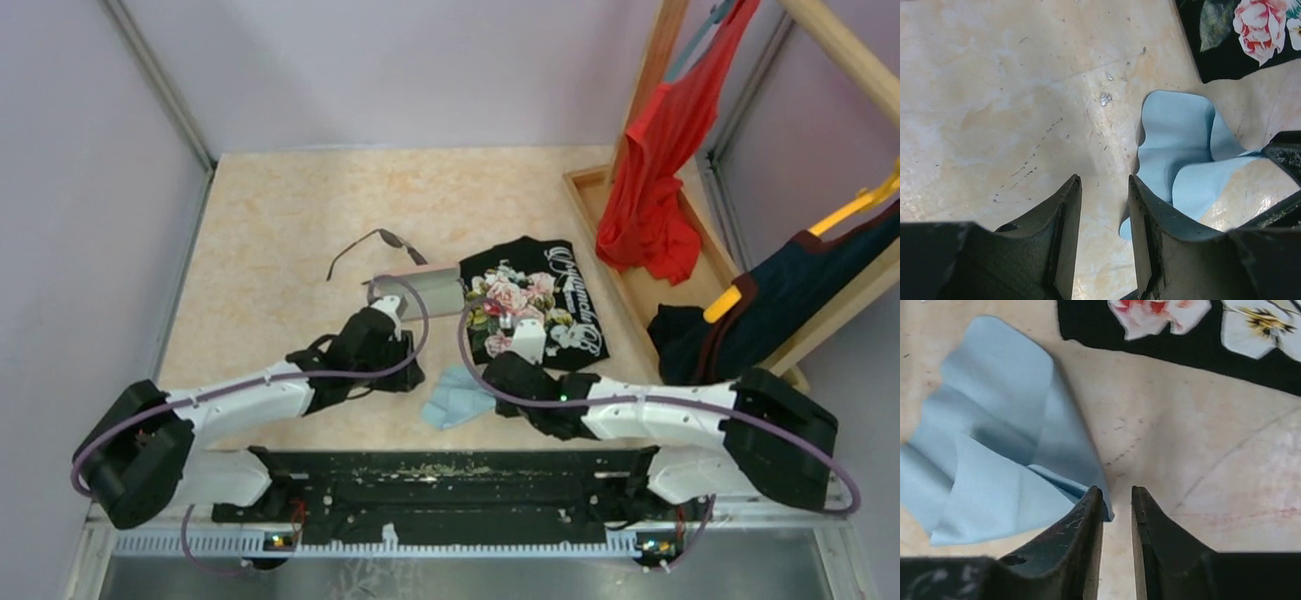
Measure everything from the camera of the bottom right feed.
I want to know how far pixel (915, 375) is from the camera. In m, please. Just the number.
0.195
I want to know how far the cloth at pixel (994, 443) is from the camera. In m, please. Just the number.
0.184
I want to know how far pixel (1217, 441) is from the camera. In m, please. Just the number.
0.157
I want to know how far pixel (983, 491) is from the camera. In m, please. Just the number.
0.185
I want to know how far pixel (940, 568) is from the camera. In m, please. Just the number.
0.035
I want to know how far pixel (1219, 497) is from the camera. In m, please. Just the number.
0.160
